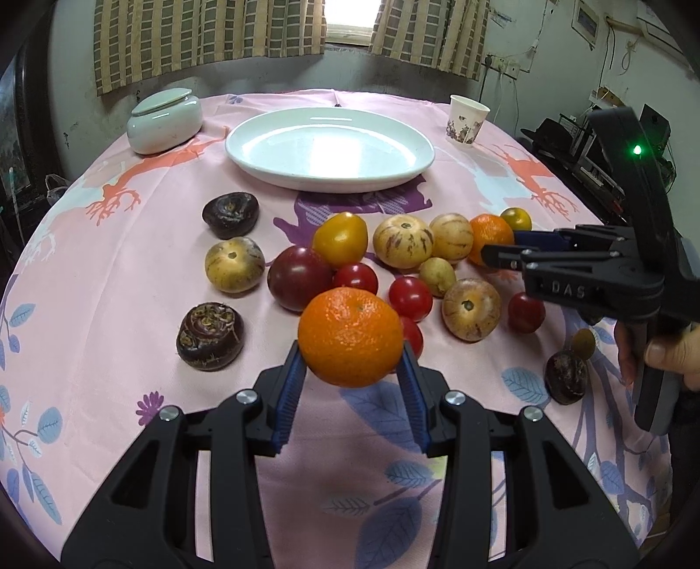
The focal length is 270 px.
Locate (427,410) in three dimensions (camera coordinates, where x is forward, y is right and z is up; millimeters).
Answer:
(74, 24, -41)

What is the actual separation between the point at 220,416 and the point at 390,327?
70 mm

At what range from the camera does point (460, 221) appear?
7.67 inches

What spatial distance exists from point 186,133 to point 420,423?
0.461m

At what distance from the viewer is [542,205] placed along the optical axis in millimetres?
305

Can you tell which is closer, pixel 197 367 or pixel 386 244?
pixel 197 367

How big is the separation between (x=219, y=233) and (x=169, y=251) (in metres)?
0.048

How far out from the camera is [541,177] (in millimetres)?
361

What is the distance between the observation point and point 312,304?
109mm

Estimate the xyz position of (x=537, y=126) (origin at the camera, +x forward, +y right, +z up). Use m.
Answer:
(1.045, 1.039, 0.840)

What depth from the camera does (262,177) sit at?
0.230 meters

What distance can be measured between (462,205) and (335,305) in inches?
9.29

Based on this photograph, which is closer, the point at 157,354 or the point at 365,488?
the point at 365,488

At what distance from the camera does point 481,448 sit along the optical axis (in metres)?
0.053

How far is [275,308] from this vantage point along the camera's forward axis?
0.172 meters

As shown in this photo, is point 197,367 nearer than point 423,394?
No

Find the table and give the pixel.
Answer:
(109, 285)

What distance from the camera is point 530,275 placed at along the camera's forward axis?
119 mm
